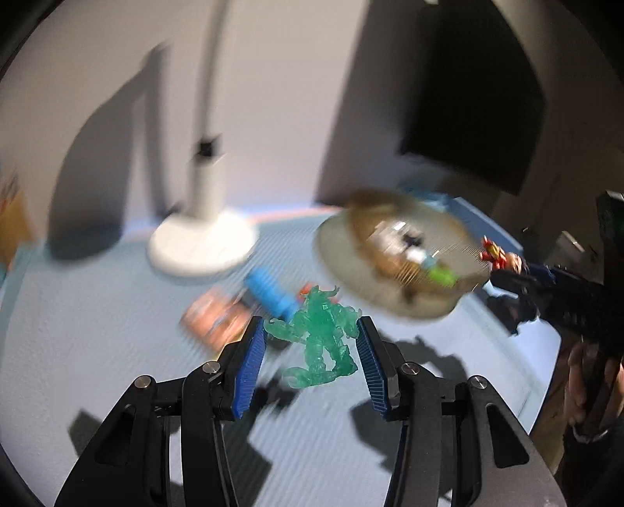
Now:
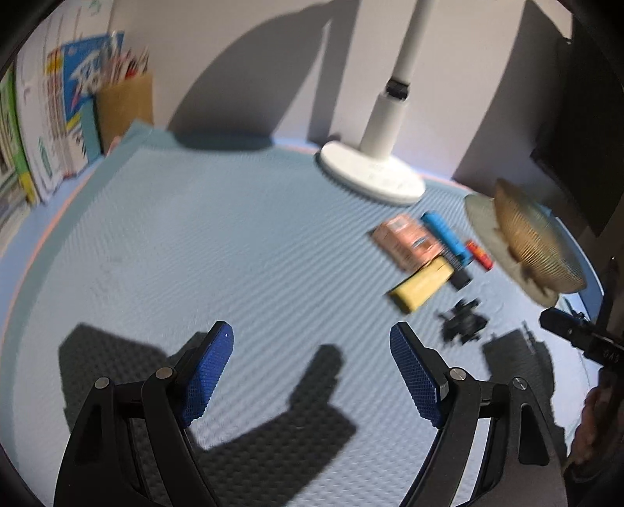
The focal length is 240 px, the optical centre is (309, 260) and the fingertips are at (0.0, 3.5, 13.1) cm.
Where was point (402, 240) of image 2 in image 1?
[199, 330]
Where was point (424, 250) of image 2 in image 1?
[221, 332]
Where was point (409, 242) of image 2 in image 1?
[206, 329]
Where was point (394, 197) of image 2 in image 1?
[213, 268]
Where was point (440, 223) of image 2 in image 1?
[263, 281]
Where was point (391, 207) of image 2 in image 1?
[213, 280]
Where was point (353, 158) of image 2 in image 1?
[180, 233]
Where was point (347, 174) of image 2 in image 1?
[167, 258]
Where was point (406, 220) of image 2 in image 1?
[212, 299]
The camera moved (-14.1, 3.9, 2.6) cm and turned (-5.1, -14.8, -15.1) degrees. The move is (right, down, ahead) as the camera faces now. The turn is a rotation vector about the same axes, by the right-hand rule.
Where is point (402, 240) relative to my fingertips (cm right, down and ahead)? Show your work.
Match in image 1: (199, 330)
Lens distortion: too large to triangulate
Estimated depth ≈ 20.2 cm
Right of the camera ≈ 8.3 cm
Down from the camera ≈ -1.7 cm
From the fingertips = (right, down, depth) - fingertips = (8.3, -1.7, 20.2) - (0.0, 3.5, 13.1) = (8.3, -5.2, 7.1) cm
Is that point where the fingertips would close? no
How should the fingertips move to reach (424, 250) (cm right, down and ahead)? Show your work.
Match in image 1: (221, 332)
Lens distortion: too large to triangulate
Estimated depth ≈ 20.0 cm
Right of the camera ≈ 10.5 cm
Down from the camera ≈ -0.9 cm
From the fingertips = (right, down, depth) - fingertips = (10.5, -0.9, 20.0) - (0.0, 3.5, 13.1) = (10.5, -4.4, 6.9) cm
Is that point where the fingertips would close? no
